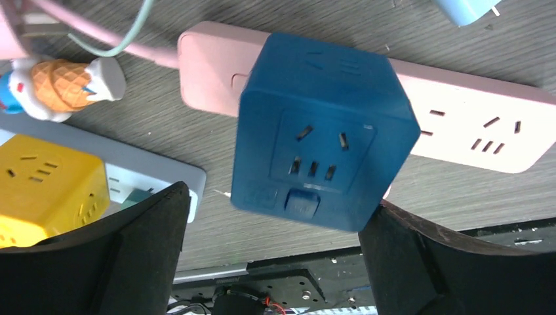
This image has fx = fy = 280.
Q: If the picture were rotated 90 degrees to the right, would the pink power strip at (472, 128) sit below or above the blue cube adapter at (324, 131)?
Options: below | above
A: below
Q: If the arm is centered on the pink power strip at (472, 128) and needs to be centered on the blue cube adapter at (324, 131), does it move right or left in the camera view?
Options: left | right
A: left
Q: For a time-of-flight sensor at the lens, would the blue cube adapter at (324, 131) or the pink power strip at (472, 128) return its echo earlier? Answer the pink power strip at (472, 128) or the blue cube adapter at (324, 131).
Options: the blue cube adapter | the pink power strip
A: the blue cube adapter
